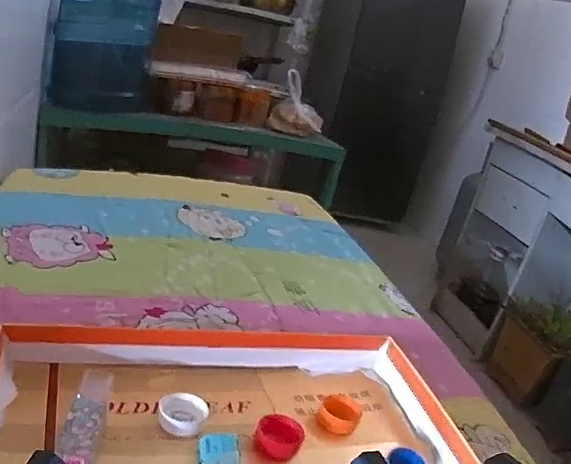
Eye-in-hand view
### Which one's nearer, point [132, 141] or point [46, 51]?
Point [46, 51] is the nearer one.

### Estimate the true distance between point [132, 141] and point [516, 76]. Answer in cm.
It comes to 182.8 cm.

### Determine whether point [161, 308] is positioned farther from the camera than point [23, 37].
no

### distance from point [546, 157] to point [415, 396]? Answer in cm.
About 128.3 cm, straight-line.

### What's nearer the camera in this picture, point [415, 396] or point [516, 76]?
Should be point [415, 396].

